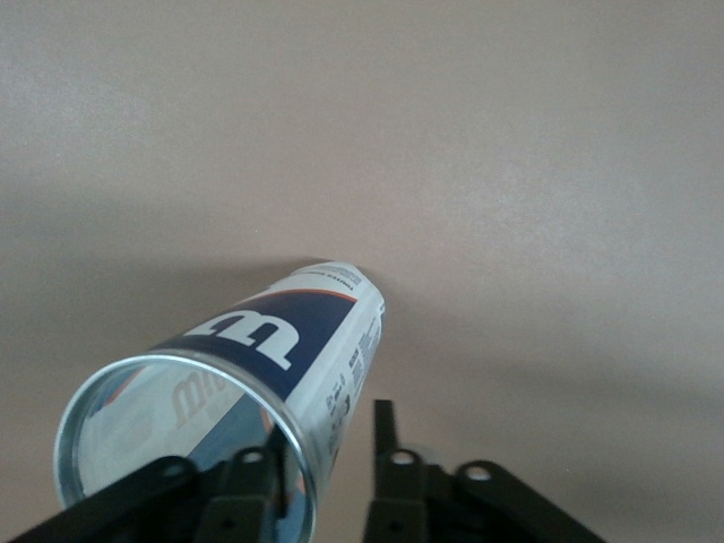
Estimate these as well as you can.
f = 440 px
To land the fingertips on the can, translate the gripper 0.6 inches to the left, 1.5 inches up and 1.0 inches back.
